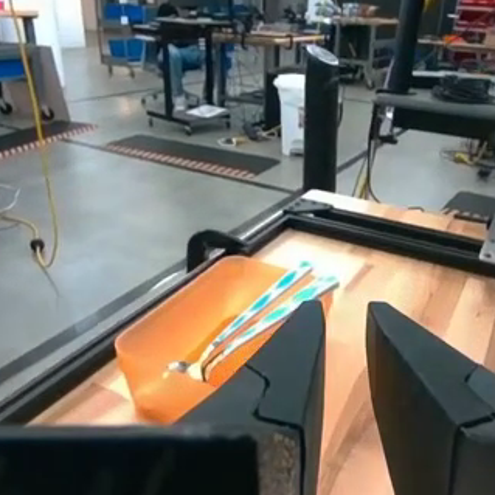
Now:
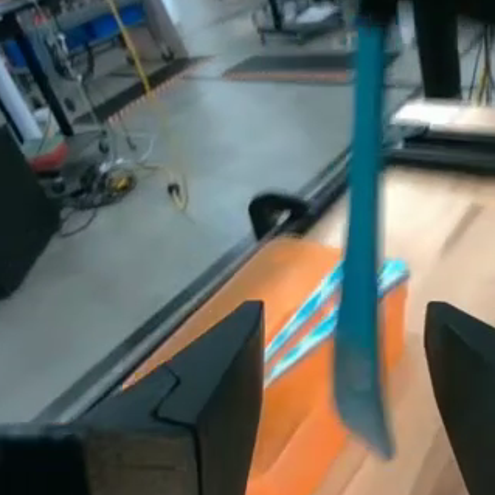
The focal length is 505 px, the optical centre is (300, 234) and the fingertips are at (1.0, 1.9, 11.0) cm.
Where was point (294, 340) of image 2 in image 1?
[249, 324]
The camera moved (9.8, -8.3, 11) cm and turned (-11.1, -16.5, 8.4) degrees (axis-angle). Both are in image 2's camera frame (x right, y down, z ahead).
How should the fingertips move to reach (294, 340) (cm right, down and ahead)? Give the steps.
In image 1: (249, 324)
Lens distortion: small
With the camera's turn undone = (249, 324) rotated by (11.1, 16.5, -8.4) degrees = (402, 221)
Shift in y = 221 - 340 = -119 px
Pixels from centre = 221 - 234 = -13 px
Depth = (focal length * move down - pixels from centre * move ahead) / shift = (505 * (-8.3) - (-13) * 11) / (-119) = (-4191.5 - (-143)) / (-119) = -4048.5 / (-119) = 34.0 cm
Right of the camera = (x - centre x) * depth / focal length = (294 - 300) * 34.0 / 505 = -0.4 cm
Down from the camera = (y - centre y) * depth / focal length = (340 - 234) * 34.0 / 505 = 7.1 cm
From the fingertips = (right, down, depth) - fingertips = (-0.4, 7.1, 34.0) - (1.0, 1.9, 11.0) = (-1.4, 5.2, 23.0) cm
Between the fingers? no
